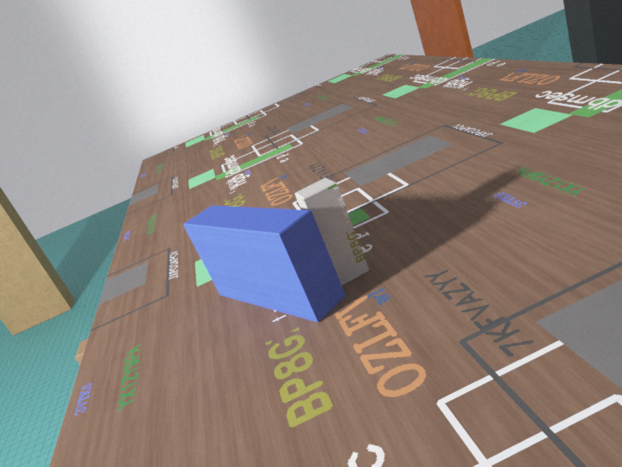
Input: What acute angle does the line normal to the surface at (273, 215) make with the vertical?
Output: 0°
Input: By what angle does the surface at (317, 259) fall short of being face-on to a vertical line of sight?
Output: 90°
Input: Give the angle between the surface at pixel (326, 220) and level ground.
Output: 90°
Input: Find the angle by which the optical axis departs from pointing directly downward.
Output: 67°
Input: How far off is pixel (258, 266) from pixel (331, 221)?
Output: 2in
